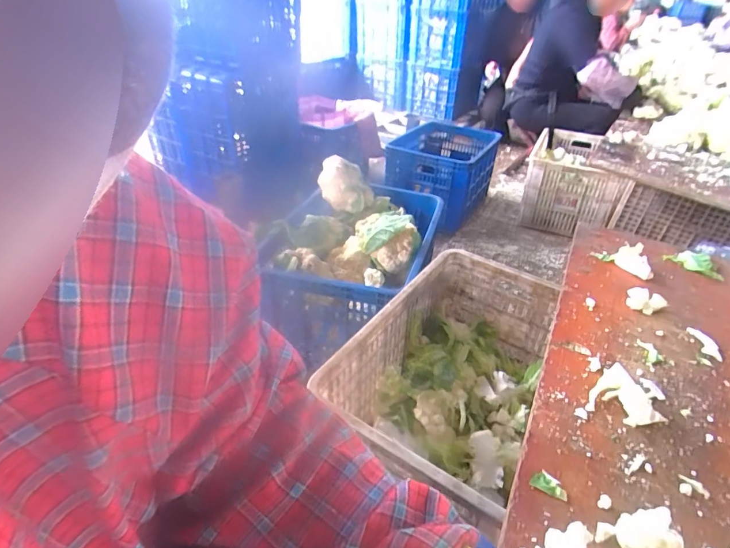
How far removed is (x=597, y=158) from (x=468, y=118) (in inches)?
62.82

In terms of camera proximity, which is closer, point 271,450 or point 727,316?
point 271,450

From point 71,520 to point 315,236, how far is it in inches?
34.77

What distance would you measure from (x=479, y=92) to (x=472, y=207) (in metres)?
1.061

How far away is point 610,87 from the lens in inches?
68.19

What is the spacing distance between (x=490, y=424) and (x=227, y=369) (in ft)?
2.316

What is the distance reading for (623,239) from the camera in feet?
2.881

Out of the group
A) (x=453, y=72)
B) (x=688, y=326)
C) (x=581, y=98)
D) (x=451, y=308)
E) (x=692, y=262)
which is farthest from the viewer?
(x=453, y=72)

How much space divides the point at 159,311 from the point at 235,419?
9.1 cm

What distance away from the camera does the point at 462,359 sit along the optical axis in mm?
880

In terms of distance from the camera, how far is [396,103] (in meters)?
2.661

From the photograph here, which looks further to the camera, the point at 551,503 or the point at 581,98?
the point at 581,98

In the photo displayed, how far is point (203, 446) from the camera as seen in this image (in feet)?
0.852

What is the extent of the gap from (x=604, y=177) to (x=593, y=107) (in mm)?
600

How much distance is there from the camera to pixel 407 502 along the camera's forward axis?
0.269m

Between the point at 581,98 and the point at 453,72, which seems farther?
the point at 453,72

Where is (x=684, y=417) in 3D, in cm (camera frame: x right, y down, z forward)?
(41.0, 18.3, 50.5)

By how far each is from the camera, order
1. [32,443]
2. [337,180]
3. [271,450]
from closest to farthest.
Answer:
[32,443] < [271,450] < [337,180]

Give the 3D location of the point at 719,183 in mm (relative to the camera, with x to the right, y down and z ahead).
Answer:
(1102, -283, 1218)

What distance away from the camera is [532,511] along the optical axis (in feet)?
1.357

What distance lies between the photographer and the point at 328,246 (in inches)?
41.65

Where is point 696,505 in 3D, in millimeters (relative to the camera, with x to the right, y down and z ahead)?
(350, 244, 415)

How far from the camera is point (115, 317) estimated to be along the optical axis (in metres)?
0.203
